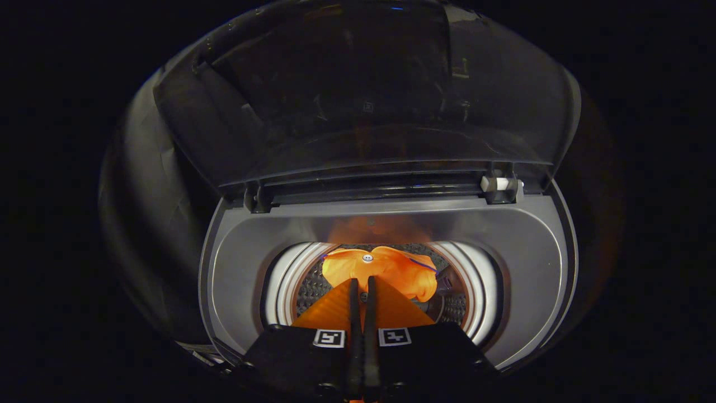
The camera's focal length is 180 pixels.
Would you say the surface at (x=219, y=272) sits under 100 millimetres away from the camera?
No
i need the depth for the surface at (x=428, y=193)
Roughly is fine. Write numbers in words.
One hundred forty millimetres
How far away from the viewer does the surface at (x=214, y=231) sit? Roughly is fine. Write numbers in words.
One hundred fifty-seven millimetres
